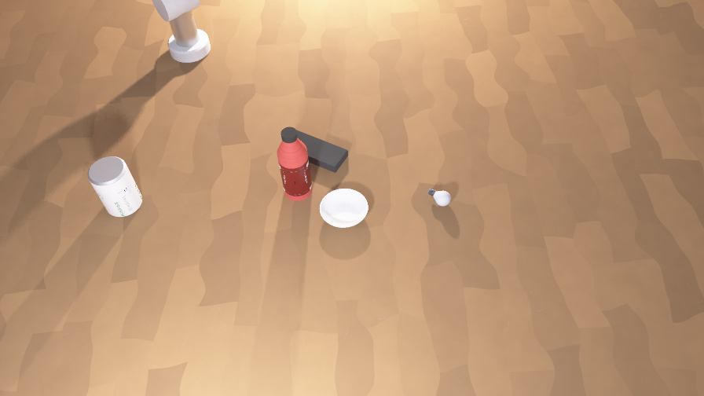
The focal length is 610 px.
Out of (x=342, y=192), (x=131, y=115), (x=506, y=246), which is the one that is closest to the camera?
(x=506, y=246)

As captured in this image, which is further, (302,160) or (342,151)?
(342,151)

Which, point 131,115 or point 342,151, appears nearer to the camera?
point 342,151

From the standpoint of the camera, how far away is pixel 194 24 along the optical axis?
149.3cm

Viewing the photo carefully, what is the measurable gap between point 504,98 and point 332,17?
1.716ft

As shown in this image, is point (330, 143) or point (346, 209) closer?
point (346, 209)

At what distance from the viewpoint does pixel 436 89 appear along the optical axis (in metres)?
1.439

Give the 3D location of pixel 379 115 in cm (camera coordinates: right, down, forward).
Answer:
(6.2, -19.0, 139.3)

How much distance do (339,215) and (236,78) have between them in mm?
498

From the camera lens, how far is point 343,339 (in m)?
1.058

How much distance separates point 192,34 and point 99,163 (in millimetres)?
472

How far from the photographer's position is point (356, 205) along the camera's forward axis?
1230 mm

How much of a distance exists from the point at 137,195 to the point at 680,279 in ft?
3.446

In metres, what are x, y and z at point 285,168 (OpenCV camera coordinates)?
(-0.128, -0.057, 1.173)

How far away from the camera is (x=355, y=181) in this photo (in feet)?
4.180

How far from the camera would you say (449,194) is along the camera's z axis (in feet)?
3.976

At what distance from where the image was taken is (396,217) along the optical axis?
1.214 m

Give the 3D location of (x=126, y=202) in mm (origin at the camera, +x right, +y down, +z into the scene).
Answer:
(-448, 9, 1209)

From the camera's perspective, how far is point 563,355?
3.366 feet

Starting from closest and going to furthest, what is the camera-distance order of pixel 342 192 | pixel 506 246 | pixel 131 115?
pixel 506 246
pixel 342 192
pixel 131 115

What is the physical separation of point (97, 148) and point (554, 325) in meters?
1.027

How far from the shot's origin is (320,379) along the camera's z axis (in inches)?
39.95

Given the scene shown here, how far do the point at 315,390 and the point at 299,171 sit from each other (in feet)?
1.346
